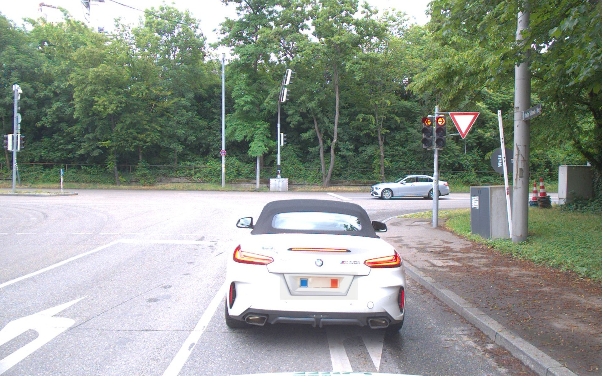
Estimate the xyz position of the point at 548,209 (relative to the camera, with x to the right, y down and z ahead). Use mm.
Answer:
(8514, 825, 17781)

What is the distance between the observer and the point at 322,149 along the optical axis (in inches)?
1591

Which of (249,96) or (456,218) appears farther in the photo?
(249,96)

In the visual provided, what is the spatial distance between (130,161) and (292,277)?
129 feet

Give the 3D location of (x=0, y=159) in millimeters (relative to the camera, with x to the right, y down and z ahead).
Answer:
(-24761, -1939, 40974)

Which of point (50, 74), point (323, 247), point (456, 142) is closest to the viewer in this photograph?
point (323, 247)

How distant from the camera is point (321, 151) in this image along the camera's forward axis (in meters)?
40.5

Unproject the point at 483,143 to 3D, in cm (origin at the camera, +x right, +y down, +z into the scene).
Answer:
(1465, -327, 4177)

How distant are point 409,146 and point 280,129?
1133cm

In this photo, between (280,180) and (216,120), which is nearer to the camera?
(280,180)

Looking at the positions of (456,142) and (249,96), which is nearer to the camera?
(249,96)

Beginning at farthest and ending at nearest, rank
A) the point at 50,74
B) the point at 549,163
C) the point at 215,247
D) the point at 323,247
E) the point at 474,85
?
1. the point at 549,163
2. the point at 50,74
3. the point at 474,85
4. the point at 215,247
5. the point at 323,247

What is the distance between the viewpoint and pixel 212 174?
1604 inches

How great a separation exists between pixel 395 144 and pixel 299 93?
29.0 feet

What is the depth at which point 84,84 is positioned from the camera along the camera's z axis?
36.9 m

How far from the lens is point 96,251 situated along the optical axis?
10224 millimetres

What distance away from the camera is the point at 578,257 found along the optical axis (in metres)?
9.01

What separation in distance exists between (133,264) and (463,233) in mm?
8502

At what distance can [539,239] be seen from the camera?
1107cm

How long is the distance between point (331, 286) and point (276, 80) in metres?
42.1

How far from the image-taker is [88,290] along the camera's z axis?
22.3 ft

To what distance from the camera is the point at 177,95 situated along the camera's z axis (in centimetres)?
4025

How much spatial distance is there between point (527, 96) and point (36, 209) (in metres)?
19.1
